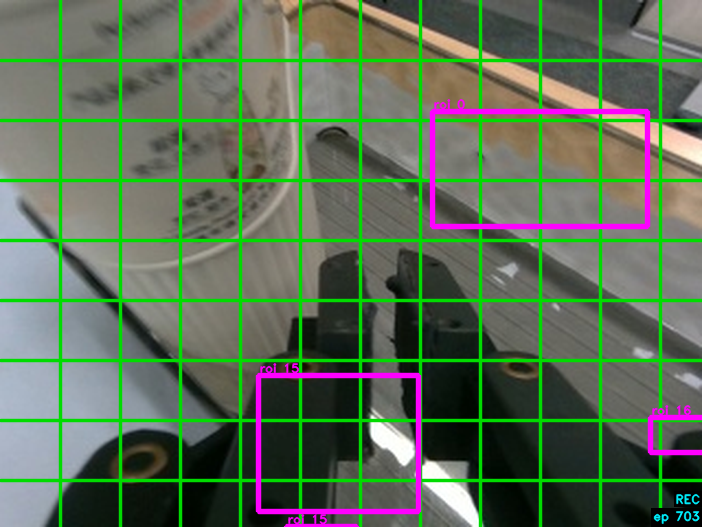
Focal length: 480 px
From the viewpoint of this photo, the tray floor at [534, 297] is 21 centimeters away.
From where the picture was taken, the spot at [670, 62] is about 126 centimeters away.
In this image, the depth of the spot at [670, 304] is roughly 19 centimeters.
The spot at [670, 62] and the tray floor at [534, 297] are 140 centimeters apart.
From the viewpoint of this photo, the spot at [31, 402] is 20 centimeters away.
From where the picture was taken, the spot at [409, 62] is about 21 centimeters away.
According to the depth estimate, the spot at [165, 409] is 19 centimeters from the camera.
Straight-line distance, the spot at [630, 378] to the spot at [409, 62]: 16 centimeters.
